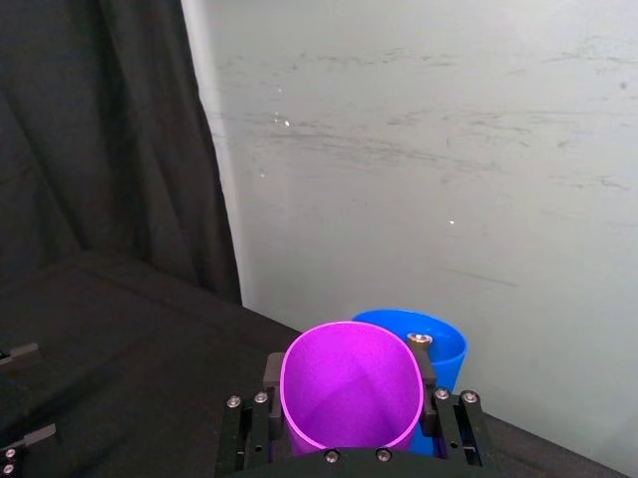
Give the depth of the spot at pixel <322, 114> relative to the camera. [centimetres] It's 67.2 cm away.
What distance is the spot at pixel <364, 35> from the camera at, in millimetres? Roughly 570 mm.
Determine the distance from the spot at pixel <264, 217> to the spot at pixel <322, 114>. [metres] Looks like 0.294 m.
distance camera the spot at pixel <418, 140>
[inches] Looks like 23.3 in.
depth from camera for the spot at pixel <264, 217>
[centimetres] I'd estimate 87.9 cm.
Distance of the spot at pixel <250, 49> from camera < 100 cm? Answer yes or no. Yes
